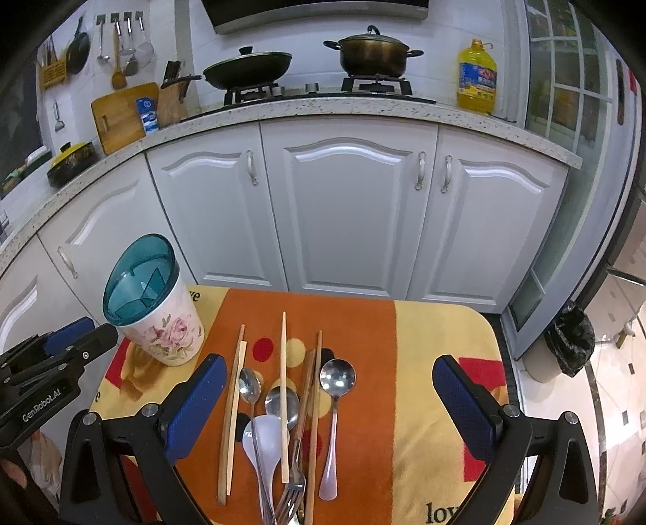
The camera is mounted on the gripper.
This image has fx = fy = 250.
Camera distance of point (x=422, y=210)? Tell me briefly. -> Point (x=422, y=210) lies at roughly 62.5 centimetres from the camera.
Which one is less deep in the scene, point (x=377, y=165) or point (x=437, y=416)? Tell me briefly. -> Of point (x=377, y=165) and point (x=437, y=416), the one in front from the camera's view is point (x=437, y=416).
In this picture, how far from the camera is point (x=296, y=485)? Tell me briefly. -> Point (x=296, y=485) has a depth from the camera of 18.3 centimetres.
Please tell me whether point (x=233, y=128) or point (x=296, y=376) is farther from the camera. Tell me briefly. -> Between point (x=233, y=128) and point (x=296, y=376), the one lying at greater depth is point (x=233, y=128).
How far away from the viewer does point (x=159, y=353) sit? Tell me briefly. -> From the viewpoint of this photo, point (x=159, y=353) is 25.7 centimetres away.
